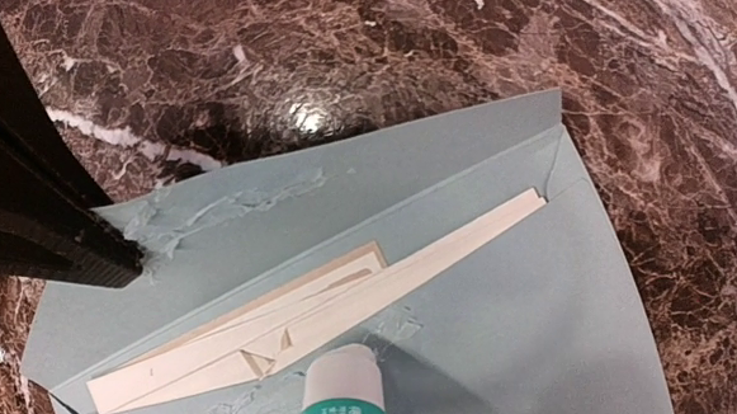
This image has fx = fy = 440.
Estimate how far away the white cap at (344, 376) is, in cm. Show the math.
Physical size ≈ 2.0 cm
Edges: (306, 376), (381, 377)
Size in the image = √((381 − 306)² + (377 − 376)²) = 75 px
Depth = focal length × physical size ÷ size in the image = 440 × 2.0 ÷ 75 = 11.7 cm
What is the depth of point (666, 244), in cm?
10.3
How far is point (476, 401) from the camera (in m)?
0.117
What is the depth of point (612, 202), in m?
0.107
